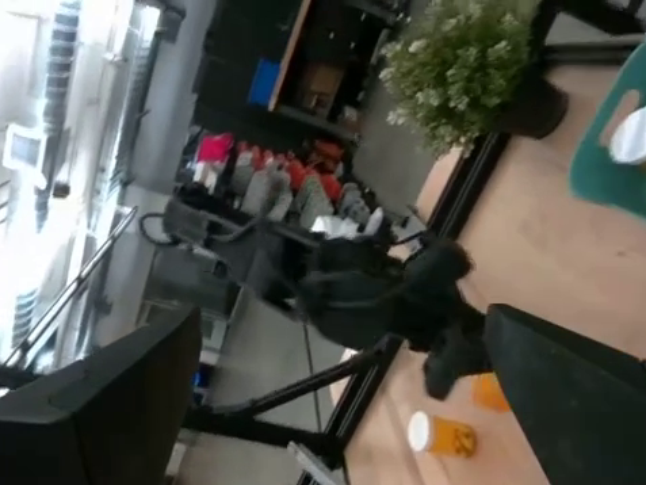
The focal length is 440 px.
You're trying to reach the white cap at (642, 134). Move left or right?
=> right
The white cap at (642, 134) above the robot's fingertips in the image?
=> yes
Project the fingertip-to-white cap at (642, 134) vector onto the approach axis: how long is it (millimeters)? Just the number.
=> 244
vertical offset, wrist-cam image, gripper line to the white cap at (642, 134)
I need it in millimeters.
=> up: 20
